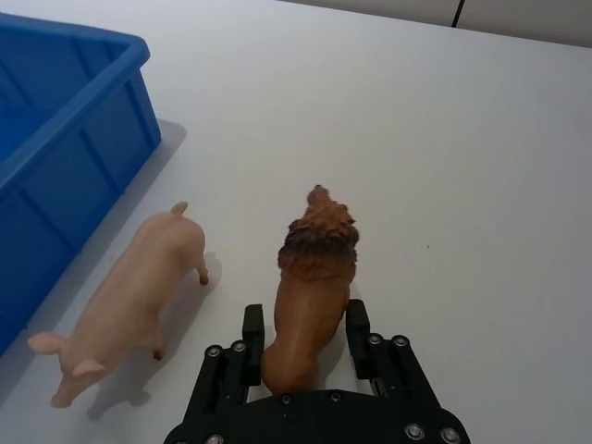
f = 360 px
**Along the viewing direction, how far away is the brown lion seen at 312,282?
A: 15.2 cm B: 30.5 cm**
A

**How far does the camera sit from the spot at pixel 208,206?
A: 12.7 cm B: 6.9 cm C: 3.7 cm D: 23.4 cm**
D

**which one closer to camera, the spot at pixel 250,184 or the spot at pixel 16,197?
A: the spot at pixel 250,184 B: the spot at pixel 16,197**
B

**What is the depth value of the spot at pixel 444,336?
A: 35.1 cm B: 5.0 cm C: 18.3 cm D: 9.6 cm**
C

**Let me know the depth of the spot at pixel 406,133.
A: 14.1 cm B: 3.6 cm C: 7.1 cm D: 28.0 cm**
D

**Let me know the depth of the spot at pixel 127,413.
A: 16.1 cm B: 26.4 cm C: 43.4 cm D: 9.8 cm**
A

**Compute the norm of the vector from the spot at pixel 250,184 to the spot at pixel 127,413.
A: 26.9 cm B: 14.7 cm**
B

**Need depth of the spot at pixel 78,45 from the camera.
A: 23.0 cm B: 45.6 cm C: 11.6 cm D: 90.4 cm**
A

